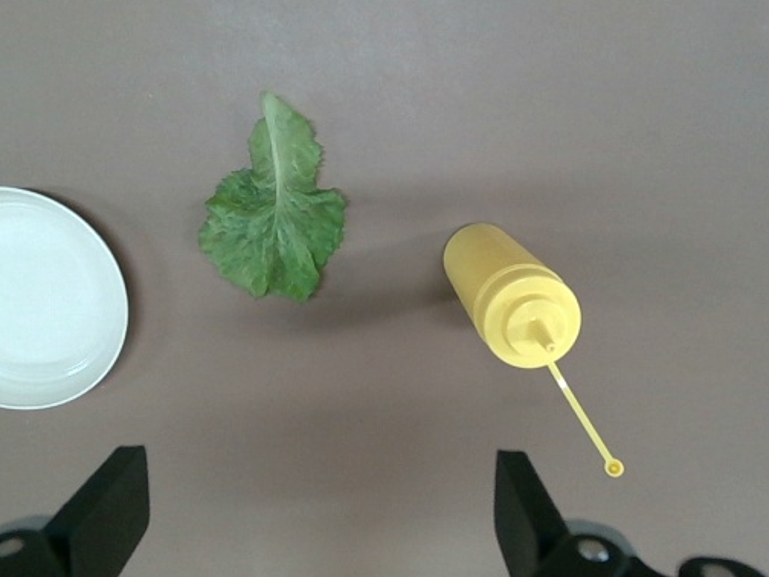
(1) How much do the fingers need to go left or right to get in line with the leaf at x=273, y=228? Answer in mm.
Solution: left: 64
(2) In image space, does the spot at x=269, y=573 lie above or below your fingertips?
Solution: below
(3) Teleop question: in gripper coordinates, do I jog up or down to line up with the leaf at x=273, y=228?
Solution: up
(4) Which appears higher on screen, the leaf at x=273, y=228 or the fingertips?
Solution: the leaf at x=273, y=228
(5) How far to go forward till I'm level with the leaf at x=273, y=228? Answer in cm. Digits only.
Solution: 34.2
